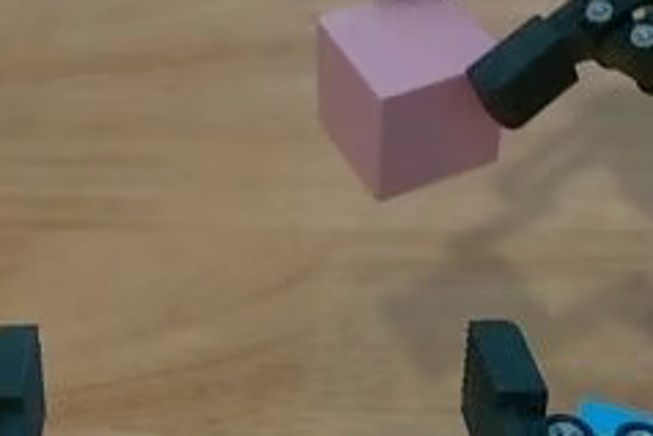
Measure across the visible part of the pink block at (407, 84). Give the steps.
Physical size ≈ 3.9 cm
Endpoints: (386, 0), (432, 178)
Apparent size = √((432 - 386)² + (178 - 0)²) = 184 px
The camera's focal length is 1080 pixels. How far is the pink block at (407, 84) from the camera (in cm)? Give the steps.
Distance = focal length · physical size / apparent size = 1080 · 3.9 / 184 = 22.9 cm
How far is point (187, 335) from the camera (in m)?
0.321
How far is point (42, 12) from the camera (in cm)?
49.0
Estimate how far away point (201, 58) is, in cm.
42.9
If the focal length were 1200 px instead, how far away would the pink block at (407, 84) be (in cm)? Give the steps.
Distance = focal length · physical size / apparent size = 1200 · 3.9 / 184 = 25.4 cm
